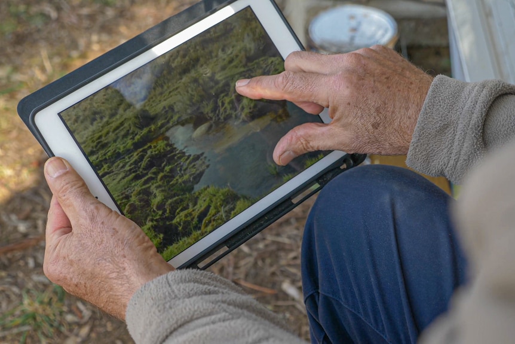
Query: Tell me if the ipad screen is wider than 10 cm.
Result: Yes.
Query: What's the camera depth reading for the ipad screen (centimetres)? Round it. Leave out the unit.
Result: 61
